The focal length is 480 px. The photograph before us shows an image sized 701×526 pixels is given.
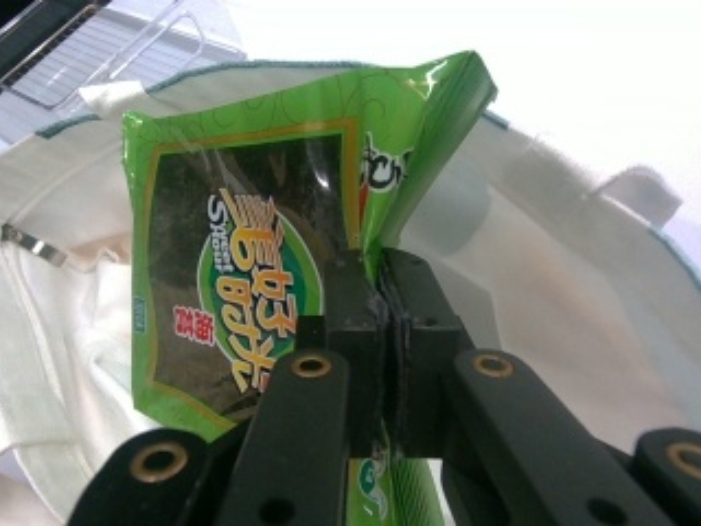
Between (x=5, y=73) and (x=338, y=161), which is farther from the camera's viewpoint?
(x=5, y=73)

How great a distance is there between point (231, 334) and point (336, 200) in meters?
0.06

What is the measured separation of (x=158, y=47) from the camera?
1.419ft

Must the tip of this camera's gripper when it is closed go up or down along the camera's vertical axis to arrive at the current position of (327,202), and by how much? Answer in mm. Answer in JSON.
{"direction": "up", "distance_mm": 20}

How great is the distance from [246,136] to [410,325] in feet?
0.26

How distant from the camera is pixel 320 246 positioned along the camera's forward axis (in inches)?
4.51

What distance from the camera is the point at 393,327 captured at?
8.3 centimetres

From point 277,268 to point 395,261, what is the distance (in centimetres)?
4.0

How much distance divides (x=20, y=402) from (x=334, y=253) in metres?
0.16

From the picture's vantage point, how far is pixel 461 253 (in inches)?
9.46

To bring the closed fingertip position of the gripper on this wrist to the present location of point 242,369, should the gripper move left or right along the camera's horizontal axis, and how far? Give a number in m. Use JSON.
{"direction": "left", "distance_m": 0.037}

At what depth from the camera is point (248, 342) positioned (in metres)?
0.14

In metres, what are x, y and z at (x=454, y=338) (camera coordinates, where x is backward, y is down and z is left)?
(-0.075, 0.012, -0.016)

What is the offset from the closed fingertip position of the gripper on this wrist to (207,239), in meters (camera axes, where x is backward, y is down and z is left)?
(-0.037, -0.014, 0.050)

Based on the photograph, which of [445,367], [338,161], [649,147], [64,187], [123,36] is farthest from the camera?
[123,36]

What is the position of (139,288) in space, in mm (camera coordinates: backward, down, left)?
(-173, 9, 78)

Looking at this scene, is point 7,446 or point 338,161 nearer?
point 338,161

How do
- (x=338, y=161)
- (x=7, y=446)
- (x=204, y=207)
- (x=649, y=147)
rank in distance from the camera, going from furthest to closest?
(x=649, y=147), (x=7, y=446), (x=204, y=207), (x=338, y=161)

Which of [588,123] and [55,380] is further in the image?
[588,123]

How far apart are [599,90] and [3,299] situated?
36.2cm

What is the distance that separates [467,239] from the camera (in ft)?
0.77

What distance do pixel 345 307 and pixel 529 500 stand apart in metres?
0.04

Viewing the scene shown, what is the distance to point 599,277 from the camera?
173 mm

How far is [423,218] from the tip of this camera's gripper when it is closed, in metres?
0.14

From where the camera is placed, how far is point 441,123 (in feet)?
0.31

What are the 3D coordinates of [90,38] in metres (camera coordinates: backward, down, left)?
(-0.467, -0.227, 0.262)

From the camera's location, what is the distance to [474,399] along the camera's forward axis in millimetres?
64
